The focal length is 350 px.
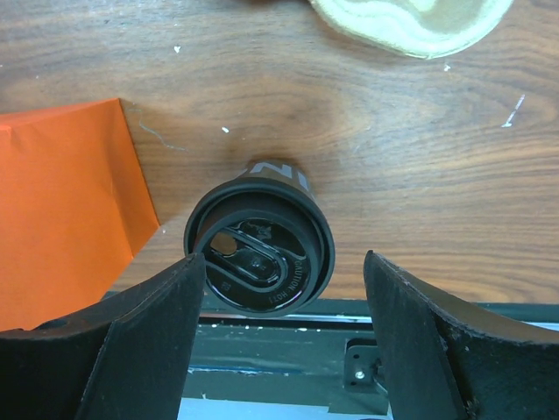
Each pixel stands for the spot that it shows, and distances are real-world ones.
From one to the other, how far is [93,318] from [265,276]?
0.400ft

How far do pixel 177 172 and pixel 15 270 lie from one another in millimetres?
143

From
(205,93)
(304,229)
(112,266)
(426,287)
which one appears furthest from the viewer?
(205,93)

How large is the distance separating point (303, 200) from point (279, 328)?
0.209m

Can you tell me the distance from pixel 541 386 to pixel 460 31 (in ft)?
0.578

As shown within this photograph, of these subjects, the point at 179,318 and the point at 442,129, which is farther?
the point at 442,129

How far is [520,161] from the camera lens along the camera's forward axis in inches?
10.25

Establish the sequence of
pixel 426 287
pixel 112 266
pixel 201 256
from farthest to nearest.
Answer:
pixel 112 266 → pixel 201 256 → pixel 426 287

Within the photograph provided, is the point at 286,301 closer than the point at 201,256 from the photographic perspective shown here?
No

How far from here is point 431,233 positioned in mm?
292

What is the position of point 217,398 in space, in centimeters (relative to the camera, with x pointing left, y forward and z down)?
(7.2, 39.7, 22.0)

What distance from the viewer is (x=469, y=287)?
1.026ft

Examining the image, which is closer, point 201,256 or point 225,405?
point 201,256

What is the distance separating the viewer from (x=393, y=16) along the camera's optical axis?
0.171m

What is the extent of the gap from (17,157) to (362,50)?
215 mm

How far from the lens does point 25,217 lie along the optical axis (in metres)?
0.172

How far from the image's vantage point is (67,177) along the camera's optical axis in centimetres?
20.1

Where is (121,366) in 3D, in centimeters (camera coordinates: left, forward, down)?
(3.4, 7.4, 3.4)

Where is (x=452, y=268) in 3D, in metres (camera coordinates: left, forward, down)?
(-0.156, 0.306, 0.053)

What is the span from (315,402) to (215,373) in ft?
0.388

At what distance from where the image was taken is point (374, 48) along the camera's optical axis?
23.6 cm

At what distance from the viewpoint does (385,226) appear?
293 mm

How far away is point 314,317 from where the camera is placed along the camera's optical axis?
34.6 centimetres
